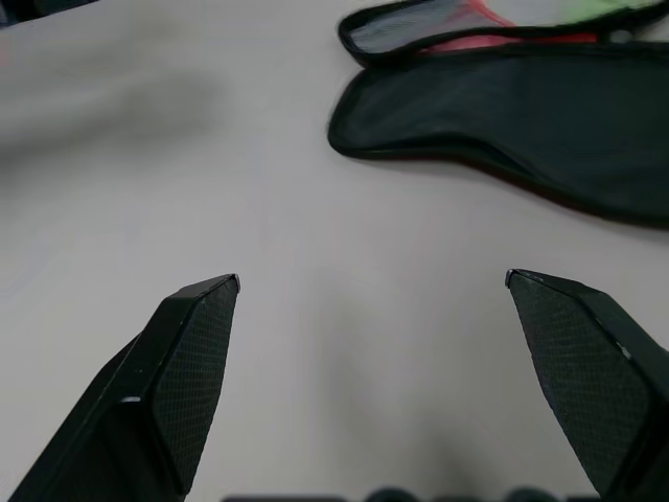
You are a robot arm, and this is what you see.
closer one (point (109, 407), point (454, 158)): point (109, 407)
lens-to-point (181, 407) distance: 6.8 centimeters
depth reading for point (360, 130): 26.3 centimeters
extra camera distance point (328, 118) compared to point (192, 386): 23.0 centimeters
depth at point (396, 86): 28.9 centimeters
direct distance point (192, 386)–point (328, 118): 26.1 centimeters
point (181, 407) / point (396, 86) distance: 27.2 centimeters
